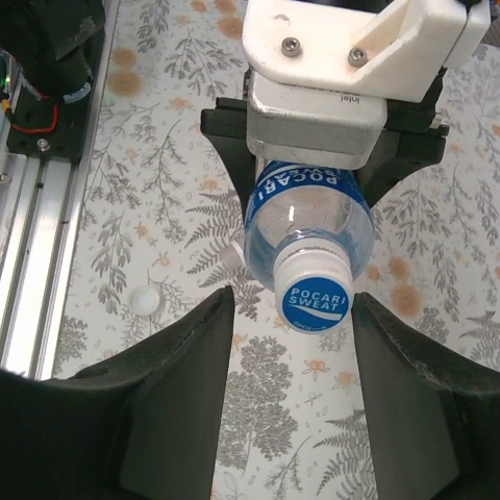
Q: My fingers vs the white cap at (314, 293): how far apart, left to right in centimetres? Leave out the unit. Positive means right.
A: 0.7
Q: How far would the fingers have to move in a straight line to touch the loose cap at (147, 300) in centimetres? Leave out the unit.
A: 31.3
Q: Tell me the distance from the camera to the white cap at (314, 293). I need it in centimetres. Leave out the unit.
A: 14.5
